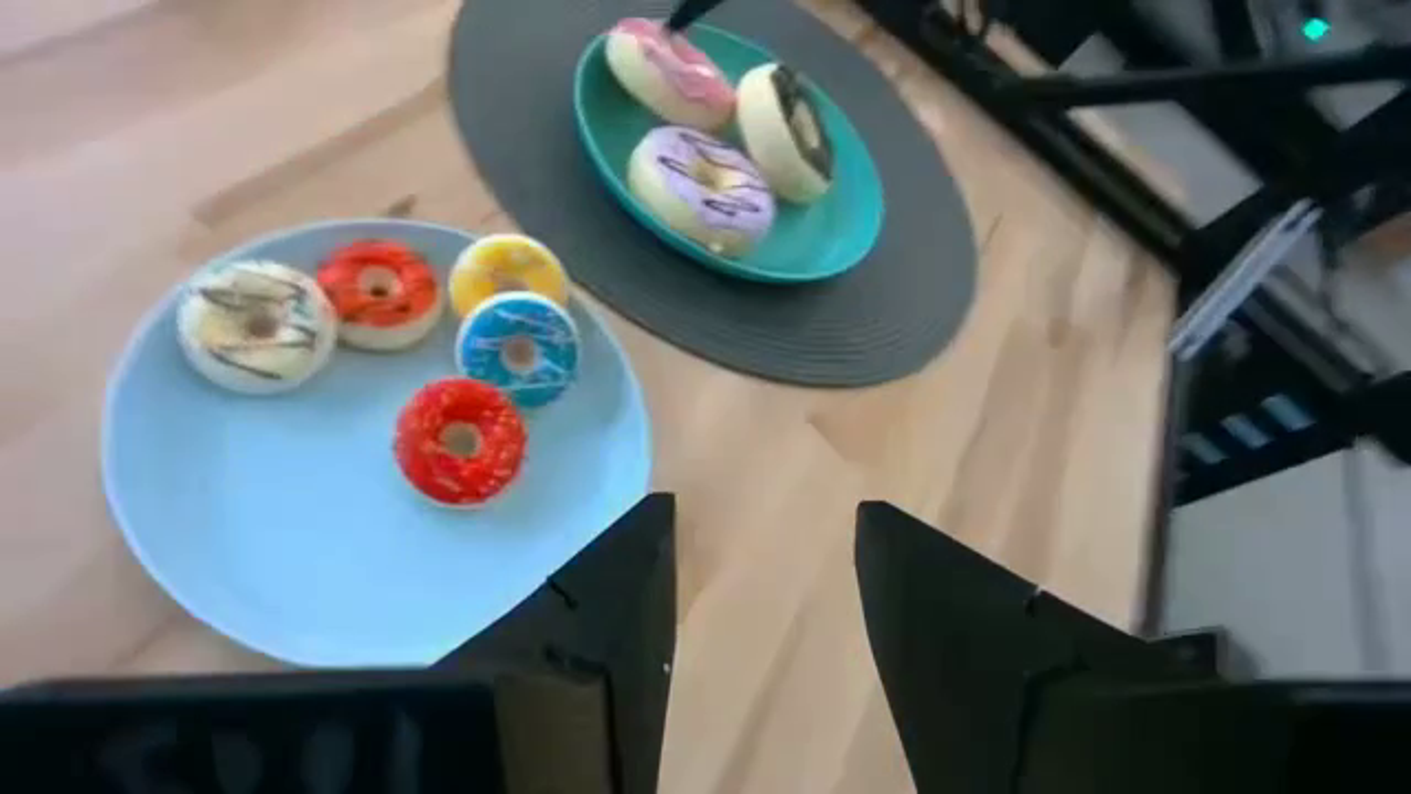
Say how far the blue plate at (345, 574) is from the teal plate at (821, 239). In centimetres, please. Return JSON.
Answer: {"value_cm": 31.3}
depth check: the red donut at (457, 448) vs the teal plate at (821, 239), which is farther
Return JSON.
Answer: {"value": "teal plate"}
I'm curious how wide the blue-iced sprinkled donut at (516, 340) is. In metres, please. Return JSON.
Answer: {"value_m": 0.048}
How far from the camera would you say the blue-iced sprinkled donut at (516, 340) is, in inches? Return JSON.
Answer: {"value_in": 11.3}
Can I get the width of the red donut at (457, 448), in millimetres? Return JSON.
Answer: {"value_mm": 47}
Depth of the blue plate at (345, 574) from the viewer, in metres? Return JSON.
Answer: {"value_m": 0.246}
